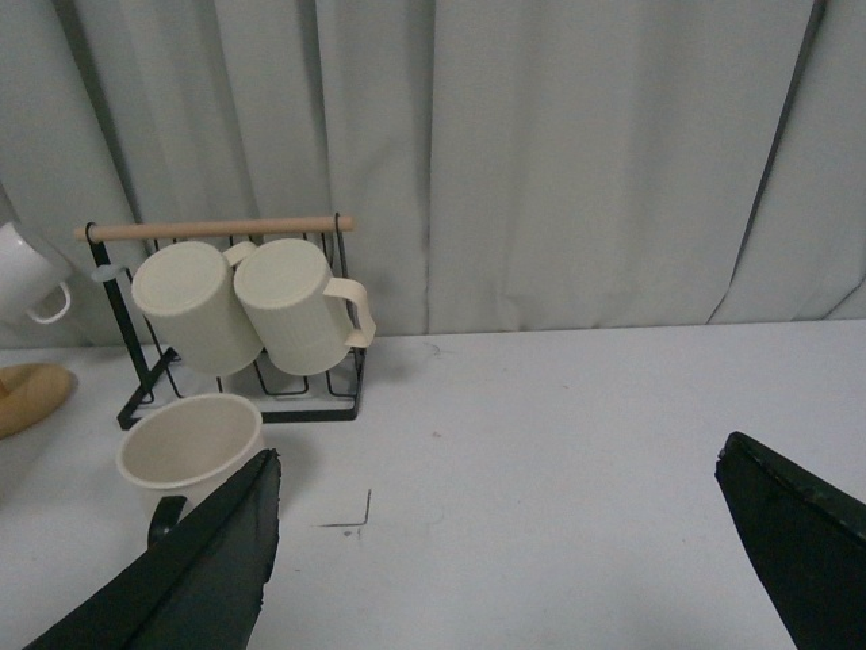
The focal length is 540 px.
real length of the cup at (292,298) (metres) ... 0.12
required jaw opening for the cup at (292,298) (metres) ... 0.08
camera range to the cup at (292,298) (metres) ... 0.41
